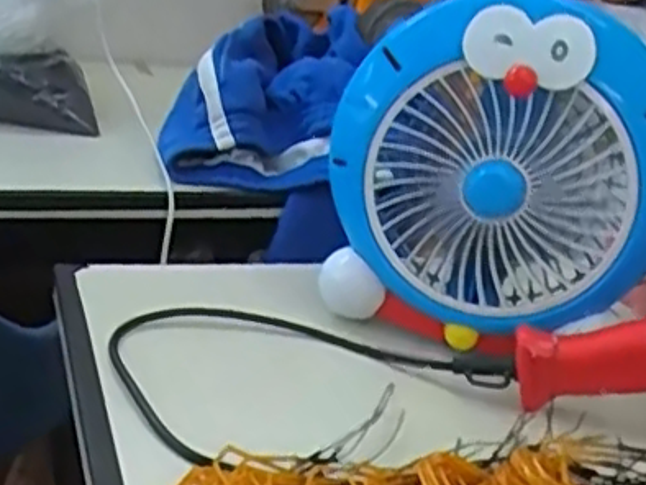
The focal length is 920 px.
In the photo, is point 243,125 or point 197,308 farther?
point 243,125

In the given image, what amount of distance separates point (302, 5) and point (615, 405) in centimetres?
87.7

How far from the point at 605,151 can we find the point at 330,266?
0.705ft

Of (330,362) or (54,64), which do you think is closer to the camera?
(330,362)

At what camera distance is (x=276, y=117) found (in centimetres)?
99.9

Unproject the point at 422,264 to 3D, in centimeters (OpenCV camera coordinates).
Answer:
(7.4, 1.6, 69.6)

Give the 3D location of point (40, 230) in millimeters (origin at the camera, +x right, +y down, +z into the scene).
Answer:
(-281, -12, 901)

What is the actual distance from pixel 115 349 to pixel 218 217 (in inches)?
13.20

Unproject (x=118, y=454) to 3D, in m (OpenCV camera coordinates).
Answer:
(-0.118, 0.123, 0.529)

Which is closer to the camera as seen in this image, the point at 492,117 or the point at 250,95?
the point at 492,117

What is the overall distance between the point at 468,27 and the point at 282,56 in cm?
51.8

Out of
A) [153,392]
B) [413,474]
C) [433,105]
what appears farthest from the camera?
[433,105]

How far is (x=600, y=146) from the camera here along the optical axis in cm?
63.9

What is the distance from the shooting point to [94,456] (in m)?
0.527

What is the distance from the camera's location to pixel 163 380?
624 mm

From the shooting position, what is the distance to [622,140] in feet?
2.080

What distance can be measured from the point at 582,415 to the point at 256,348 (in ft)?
0.733

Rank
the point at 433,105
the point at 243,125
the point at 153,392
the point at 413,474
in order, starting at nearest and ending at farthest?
the point at 413,474 < the point at 153,392 < the point at 433,105 < the point at 243,125

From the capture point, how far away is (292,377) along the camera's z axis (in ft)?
2.120

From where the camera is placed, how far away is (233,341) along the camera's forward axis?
0.657m

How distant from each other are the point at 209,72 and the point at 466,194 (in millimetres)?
418

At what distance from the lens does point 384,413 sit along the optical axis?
1.975ft

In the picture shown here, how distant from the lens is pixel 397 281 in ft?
2.292
